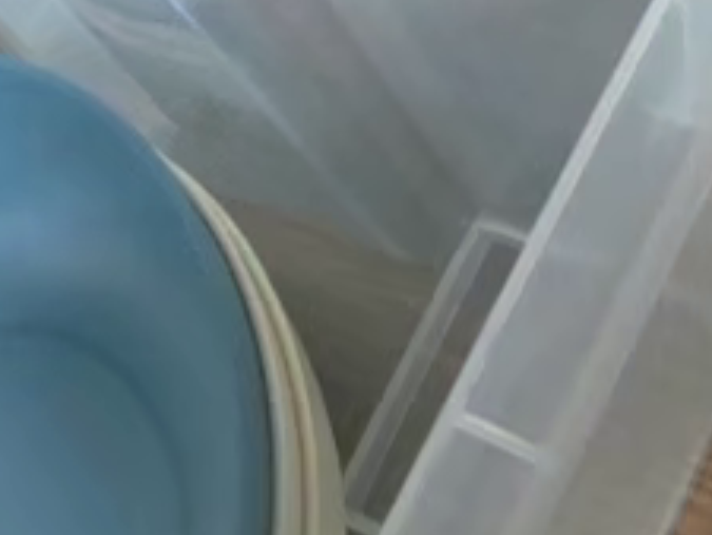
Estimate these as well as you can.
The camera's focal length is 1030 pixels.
Operator: Depth estimate for pixel (273,454), please. Answer in a sentence.
Robot: Its depth is about 17.2 centimeters.
Operator: Any idea how far pixel (349,140) is from pixel (254,45)? Tell me briefly.
Robot: Around 3.2 centimeters, point to point.
Operator: Range to pixel (447,254)? Tell me briefly.
Robot: Roughly 24.3 centimeters from the viewpoint.
Operator: What's the distance from my viewpoint to pixel (356,204)? Answer in a sentence.
Robot: Pixel (356,204) sits about 23.6 centimeters away.
Operator: Give me the direct distance from pixel (356,204) to pixel (403,169). Answer in a sentence.
Robot: I get 1.4 centimeters.
Operator: Am I right that pixel (254,45) is closer to the camera than pixel (403,169), or not? (yes/no)
Robot: yes
Operator: If you stretched a string from pixel (204,292) straight to pixel (447,254), how long would it be? Answer in a sentence.
Robot: My estimate is 7.1 centimeters.
Operator: how far away is pixel (204,292) from the camera in this shot
Answer in a sentence.
Robot: I'd say 19.2 centimeters.
